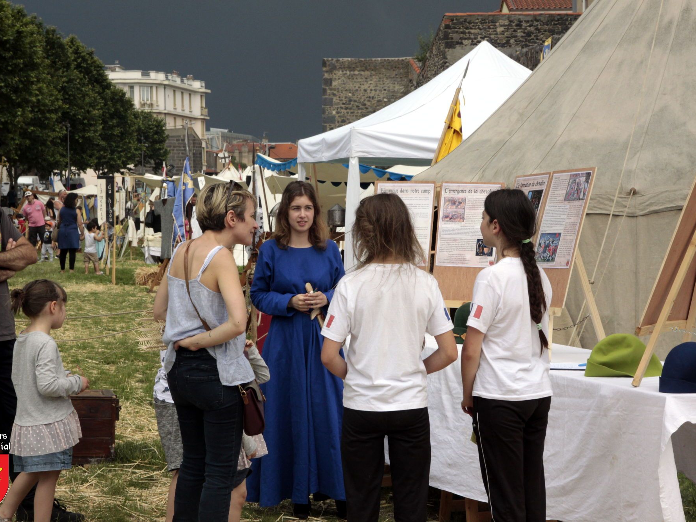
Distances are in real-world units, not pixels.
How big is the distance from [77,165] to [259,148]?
3333 cm

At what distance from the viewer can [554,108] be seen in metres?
6.53

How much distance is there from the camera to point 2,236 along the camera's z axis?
367cm

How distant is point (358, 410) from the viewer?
2577mm

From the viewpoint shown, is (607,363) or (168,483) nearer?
(607,363)

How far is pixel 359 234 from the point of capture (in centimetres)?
263

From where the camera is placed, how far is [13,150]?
31103 mm

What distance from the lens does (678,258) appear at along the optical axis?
321cm

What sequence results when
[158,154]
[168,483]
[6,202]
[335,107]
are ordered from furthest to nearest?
[158,154]
[6,202]
[335,107]
[168,483]

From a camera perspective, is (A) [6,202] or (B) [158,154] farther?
(B) [158,154]

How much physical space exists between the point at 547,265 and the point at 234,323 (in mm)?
1931

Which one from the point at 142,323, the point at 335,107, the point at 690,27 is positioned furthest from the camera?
the point at 335,107

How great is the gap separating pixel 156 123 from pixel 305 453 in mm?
71219

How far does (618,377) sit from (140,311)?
8936mm

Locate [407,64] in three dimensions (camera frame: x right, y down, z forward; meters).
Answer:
(2.11, -6.97, 26.91)

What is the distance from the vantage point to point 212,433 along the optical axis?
2.78m

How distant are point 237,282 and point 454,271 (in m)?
2.30

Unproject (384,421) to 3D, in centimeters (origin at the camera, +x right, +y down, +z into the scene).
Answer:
(12, 54, 255)

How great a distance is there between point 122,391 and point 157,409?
3421 mm

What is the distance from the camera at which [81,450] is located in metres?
4.69

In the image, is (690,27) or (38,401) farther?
(690,27)

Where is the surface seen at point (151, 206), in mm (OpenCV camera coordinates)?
(-5468, -1517, 21049)

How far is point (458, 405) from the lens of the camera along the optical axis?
373cm
